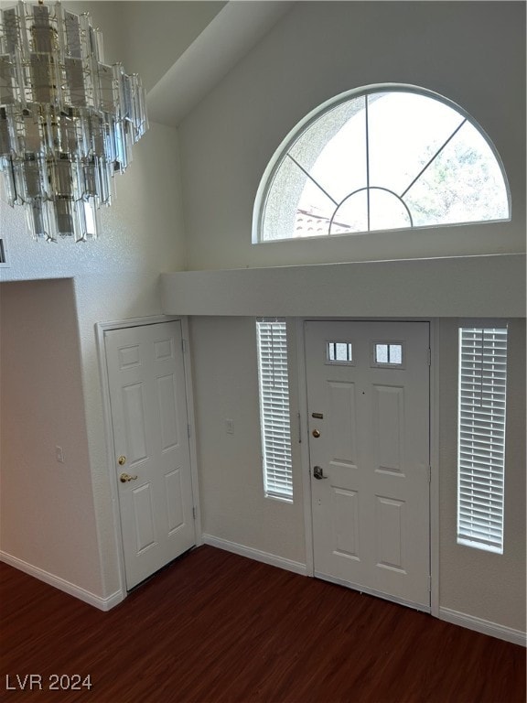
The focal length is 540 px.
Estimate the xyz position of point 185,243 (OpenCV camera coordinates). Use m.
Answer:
(-0.66, -0.92, 4.55)

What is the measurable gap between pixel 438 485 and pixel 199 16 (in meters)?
3.47

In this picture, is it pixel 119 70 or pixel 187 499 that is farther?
pixel 187 499

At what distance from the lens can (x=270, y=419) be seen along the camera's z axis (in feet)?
14.1

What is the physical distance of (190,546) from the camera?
4797 millimetres

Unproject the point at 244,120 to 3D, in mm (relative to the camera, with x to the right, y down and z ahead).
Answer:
(-141, -1733, 4023)

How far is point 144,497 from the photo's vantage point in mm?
4285

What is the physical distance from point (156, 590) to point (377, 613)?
171 centimetres

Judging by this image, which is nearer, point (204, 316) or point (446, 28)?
point (446, 28)

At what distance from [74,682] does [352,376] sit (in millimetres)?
2661

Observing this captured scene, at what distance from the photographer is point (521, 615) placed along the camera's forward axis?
11.1 ft

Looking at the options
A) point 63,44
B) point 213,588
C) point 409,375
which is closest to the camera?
point 63,44

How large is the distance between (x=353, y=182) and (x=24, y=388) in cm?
296

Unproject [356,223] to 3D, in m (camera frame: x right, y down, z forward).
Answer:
(0.65, -0.89, 3.73)

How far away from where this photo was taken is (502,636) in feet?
11.3

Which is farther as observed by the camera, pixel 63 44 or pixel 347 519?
pixel 347 519

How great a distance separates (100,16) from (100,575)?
405cm

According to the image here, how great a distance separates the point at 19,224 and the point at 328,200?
206 cm

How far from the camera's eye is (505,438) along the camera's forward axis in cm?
328

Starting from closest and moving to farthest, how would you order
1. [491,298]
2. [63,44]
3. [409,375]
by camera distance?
1. [63,44]
2. [491,298]
3. [409,375]

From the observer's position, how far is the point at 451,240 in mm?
3305

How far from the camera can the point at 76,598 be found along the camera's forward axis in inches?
165

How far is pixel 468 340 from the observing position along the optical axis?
334 cm
